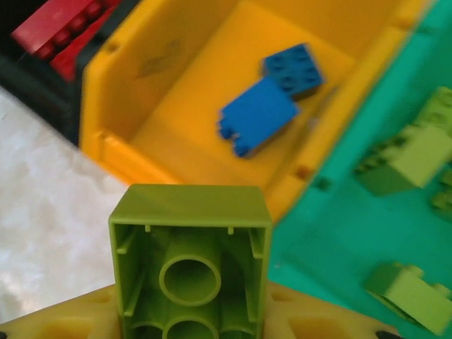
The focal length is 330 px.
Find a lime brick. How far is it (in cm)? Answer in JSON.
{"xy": [403, 163], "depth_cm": 16.8}
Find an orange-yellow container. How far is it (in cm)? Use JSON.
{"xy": [188, 51], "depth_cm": 22.8}
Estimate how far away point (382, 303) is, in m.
0.199
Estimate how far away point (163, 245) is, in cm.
8.3
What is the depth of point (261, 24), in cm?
24.4
